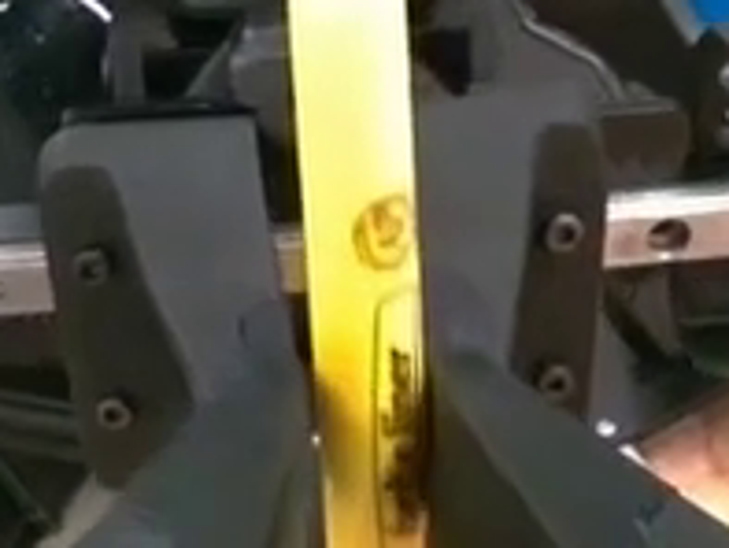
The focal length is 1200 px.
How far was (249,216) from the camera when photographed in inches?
6.12

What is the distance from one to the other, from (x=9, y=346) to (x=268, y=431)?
4.56 inches

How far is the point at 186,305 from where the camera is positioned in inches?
5.93

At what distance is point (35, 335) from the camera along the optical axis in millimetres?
186

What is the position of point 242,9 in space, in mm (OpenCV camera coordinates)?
(-19, -41, 180)

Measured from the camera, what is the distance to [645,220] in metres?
0.184

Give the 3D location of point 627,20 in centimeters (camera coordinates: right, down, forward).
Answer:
(18.6, -18.3, 87.0)

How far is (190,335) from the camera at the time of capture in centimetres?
14.9

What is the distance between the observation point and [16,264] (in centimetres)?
17.6

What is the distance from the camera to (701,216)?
18.5 cm

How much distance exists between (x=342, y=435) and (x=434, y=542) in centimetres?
1.2

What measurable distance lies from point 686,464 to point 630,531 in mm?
494

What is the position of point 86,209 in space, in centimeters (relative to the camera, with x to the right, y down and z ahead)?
(-3.7, -0.9, 15.8)

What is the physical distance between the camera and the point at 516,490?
0.252 feet

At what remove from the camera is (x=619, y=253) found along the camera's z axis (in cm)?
18.8
